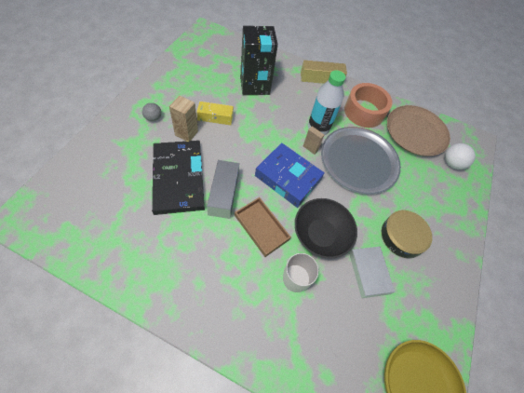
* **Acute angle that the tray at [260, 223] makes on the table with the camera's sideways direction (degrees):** 54 deg
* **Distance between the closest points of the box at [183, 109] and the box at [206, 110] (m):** 0.026 m
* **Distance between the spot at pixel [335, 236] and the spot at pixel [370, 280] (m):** 0.098 m
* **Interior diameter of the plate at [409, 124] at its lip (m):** 0.144 m
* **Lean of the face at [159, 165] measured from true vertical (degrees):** 90 deg
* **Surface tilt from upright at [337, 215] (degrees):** 46 deg
